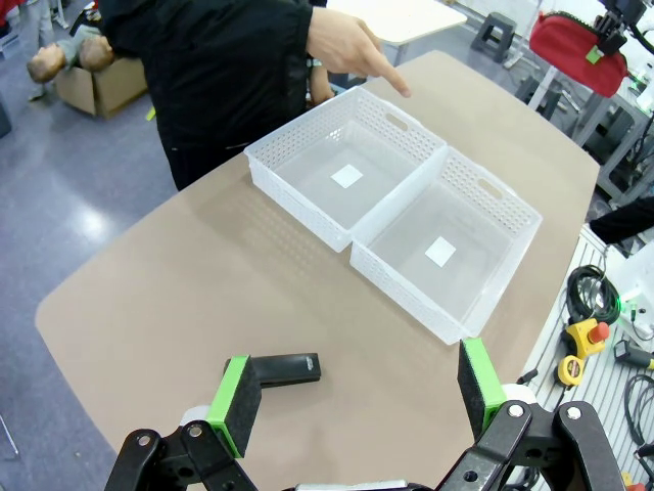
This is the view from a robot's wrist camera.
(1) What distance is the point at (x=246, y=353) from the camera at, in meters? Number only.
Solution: 0.463
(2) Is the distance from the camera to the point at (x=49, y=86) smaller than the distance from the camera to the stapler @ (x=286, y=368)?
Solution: nope
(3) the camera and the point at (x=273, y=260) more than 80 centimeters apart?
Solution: nope
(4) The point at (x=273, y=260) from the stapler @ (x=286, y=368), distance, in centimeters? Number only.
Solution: 17.5
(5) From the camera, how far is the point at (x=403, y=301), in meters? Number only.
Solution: 0.513
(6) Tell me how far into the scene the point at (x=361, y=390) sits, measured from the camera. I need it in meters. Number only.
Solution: 0.459
